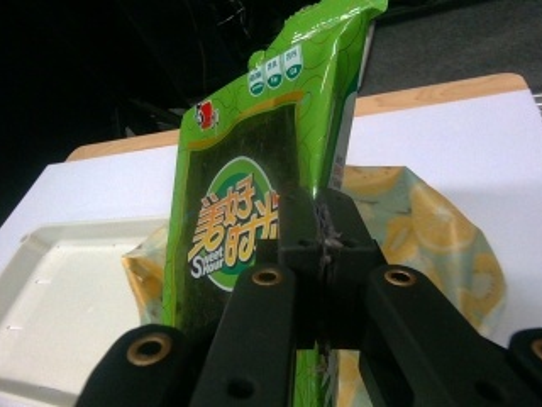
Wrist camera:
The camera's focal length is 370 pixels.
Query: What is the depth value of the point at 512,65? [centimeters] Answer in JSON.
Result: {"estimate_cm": 127.6}
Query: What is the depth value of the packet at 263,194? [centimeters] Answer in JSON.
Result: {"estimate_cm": 13.5}
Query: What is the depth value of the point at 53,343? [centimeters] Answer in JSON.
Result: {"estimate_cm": 42.4}
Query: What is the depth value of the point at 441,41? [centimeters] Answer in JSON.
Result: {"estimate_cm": 150.6}
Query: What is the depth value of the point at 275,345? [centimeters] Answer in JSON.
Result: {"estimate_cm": 5.5}
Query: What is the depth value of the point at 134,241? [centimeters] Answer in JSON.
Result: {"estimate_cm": 46.9}
